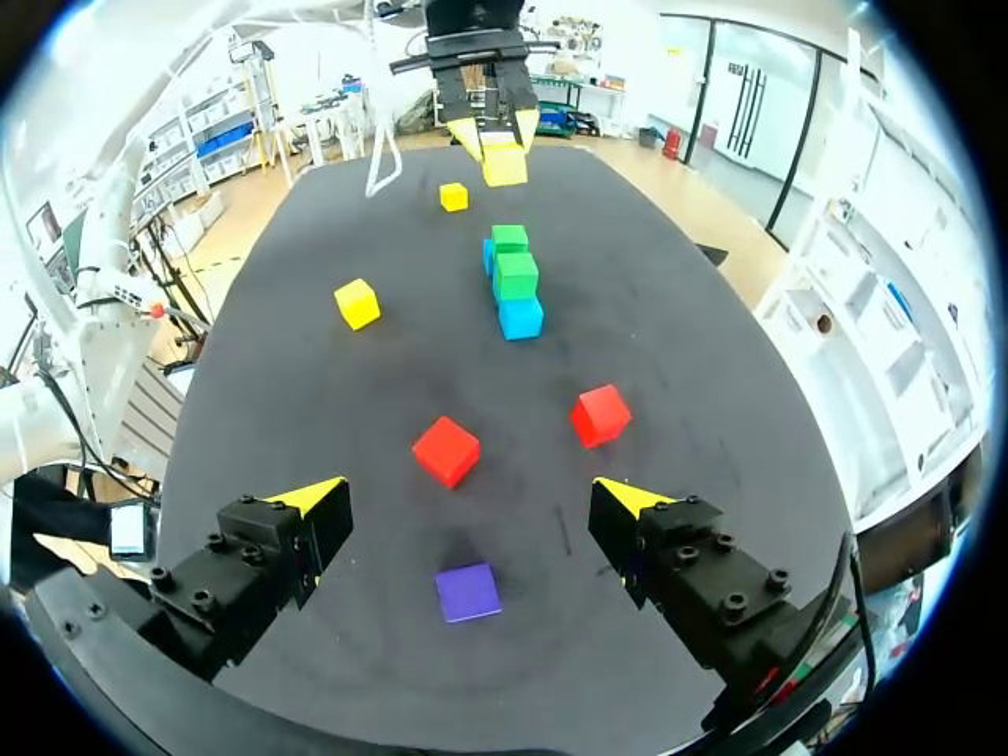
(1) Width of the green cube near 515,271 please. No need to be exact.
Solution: 4 cm
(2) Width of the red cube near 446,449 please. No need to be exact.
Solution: 4 cm
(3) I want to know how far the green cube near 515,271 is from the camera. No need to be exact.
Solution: 26 cm
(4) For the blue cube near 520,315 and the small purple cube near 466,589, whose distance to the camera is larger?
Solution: The blue cube
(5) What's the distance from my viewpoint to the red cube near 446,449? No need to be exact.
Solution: 20 cm
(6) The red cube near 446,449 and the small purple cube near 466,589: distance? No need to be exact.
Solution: 9 cm
